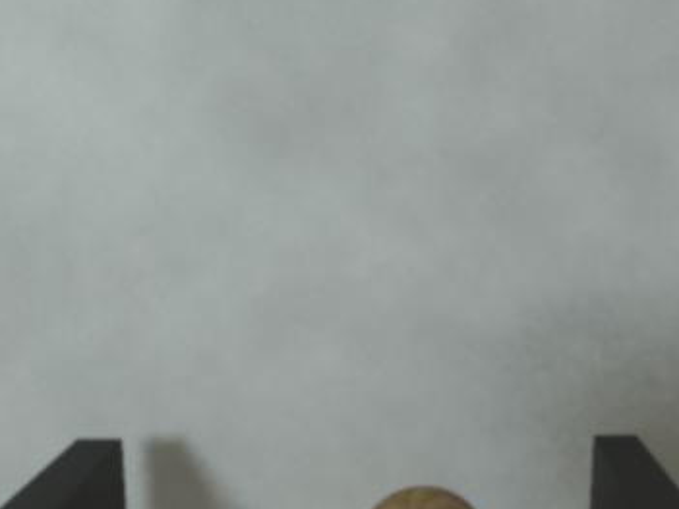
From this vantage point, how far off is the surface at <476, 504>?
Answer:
I'd estimate 16.5 cm.
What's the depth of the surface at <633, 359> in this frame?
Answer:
Estimated at 15.3 cm.
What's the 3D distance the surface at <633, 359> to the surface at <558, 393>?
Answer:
Around 2.0 cm, point to point.
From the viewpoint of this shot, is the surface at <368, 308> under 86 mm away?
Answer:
no
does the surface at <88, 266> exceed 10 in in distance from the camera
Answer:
no
